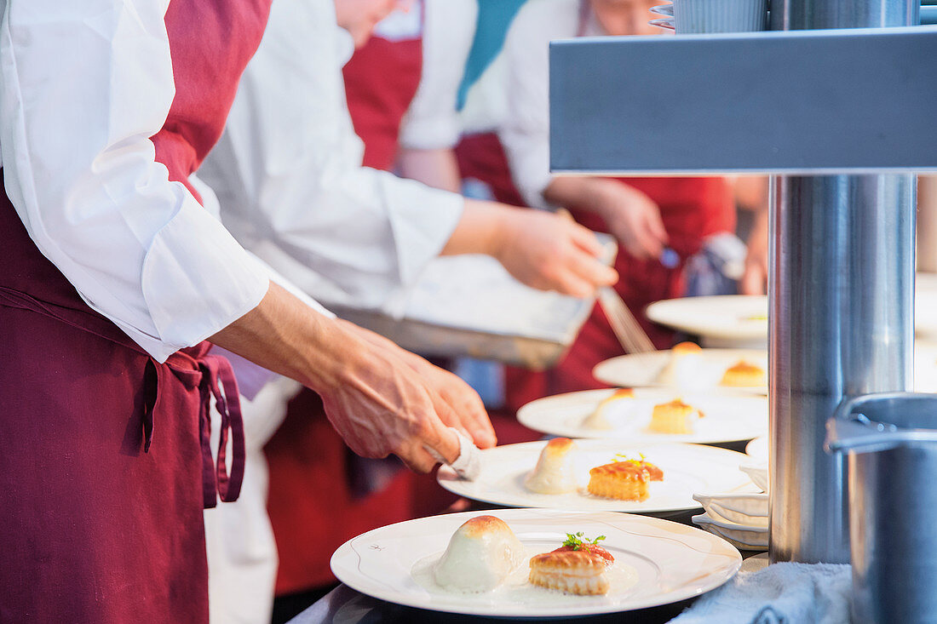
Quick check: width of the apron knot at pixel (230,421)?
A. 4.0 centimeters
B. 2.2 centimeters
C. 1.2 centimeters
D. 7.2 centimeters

A.

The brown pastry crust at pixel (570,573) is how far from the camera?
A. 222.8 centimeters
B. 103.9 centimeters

B.

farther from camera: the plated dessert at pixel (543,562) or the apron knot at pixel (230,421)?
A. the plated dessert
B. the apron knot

B.

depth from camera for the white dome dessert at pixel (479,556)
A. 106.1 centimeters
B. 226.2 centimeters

A.

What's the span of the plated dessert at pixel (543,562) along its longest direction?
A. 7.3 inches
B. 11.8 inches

B.

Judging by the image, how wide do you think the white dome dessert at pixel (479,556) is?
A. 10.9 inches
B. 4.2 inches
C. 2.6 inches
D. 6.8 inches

C.

